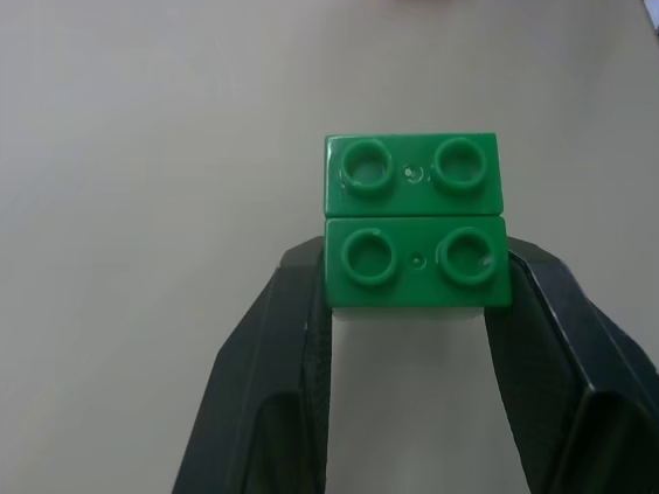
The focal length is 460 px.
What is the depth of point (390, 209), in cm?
8.7
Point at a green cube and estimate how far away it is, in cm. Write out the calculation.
Location: (430, 173)
Endpoints: (327, 177), (500, 174)
Apparent span = sqrt((500 - 327)**2 + (177 - 174)**2) = 173 px
Physical span ~ 3.3 cm
Distance = focal length * physical span / apparent span = 460 * 3.3 / 173 = 8.8 cm
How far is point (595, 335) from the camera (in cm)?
6.4
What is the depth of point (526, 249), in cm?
8.7
